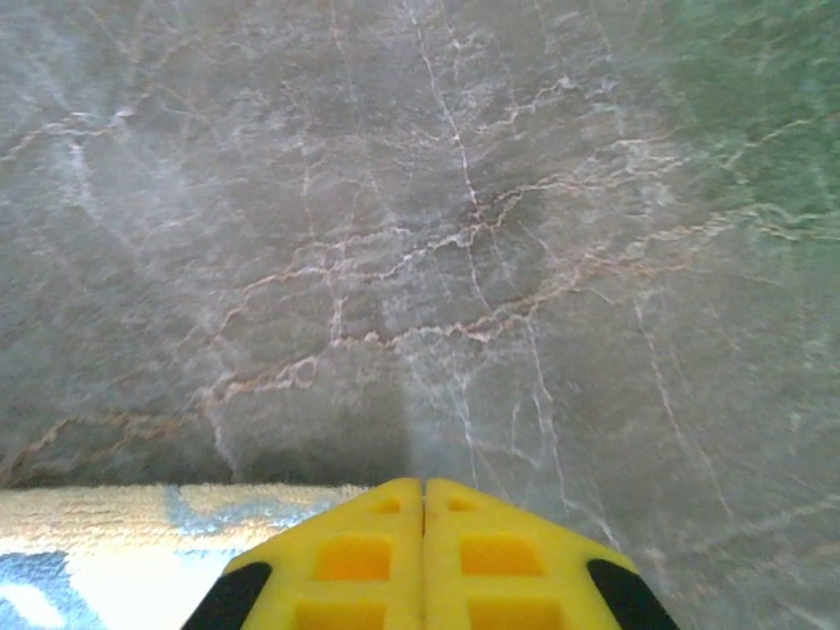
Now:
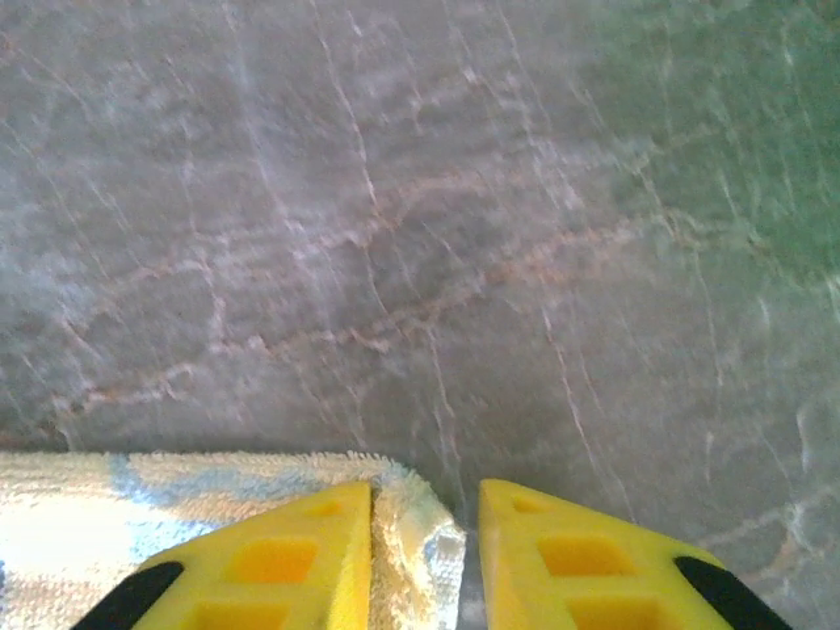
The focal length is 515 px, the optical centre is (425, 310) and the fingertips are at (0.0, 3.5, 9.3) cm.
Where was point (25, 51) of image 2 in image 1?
[162, 85]
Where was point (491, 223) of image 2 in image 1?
[585, 222]
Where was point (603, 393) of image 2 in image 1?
[691, 377]
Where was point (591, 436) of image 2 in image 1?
[679, 417]
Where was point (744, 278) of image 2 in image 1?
[837, 268]
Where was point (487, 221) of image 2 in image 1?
[581, 219]
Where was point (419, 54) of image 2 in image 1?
[516, 64]
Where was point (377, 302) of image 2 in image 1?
[480, 298]
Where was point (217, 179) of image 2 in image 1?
[332, 191]
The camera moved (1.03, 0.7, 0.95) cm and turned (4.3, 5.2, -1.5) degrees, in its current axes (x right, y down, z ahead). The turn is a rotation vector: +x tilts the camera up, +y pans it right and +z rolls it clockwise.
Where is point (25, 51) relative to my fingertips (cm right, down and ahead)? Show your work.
Same point in image 1: (162, 85)
Lens distortion: small
Without the rotation = (162, 85) rotated by (-4.3, -5.2, 1.5) degrees = (115, 112)
Parallax in x = 115 - 25 = 90 px
Pixels from centre = 115 - 425 = -310 px
Depth = (focal length * move right - pixels from centre * move ahead) / parallax = (515 * 1.03 - (-310) * 0.95) / 90 = (530.45 - (-294.5)) / 90 = 824.95 / 90 = 9.2 cm
Right of the camera = (x - centre x) * depth / focal length = (25 - 425) * 9.2 / 515 = -7.1 cm
Down from the camera = (y - centre y) * depth / focal length = (51 - 310) * 9.2 / 515 = -4.6 cm
From the fingertips = (right, down, depth) - fingertips = (-7.1, -4.6, 9.2) - (0.0, 3.5, 9.3) = (-7.1, -8.1, -0.1) cm
Between the fingers? no
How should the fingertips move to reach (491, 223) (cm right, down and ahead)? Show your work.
Same point in image 1: (585, 222)
Lens distortion: small
Without the rotation = (585, 222) rotated by (-4.3, -5.2, 1.5) degrees = (535, 266)
Parallax in x = 535 - 491 = 44 px
Pixels from centre = 535 - 425 = 110 px
Depth = (focal length * move right - pixels from centre * move ahead) / parallax = (515 * 1.03 - 110 * 0.95) / 44 = (530.45 - 104.5) / 44 = 425.95 / 44 = 9.7 cm
Right of the camera = (x - centre x) * depth / focal length = (491 - 425) * 9.7 / 515 = 1.2 cm
Down from the camera = (y - centre y) * depth / focal length = (223 - 310) * 9.7 / 515 = -1.6 cm
From the fingertips = (right, down, depth) - fingertips = (1.2, -1.6, 9.7) - (0.0, 3.5, 9.3) = (1.2, -5.1, 0.4) cm
Between the fingers? no
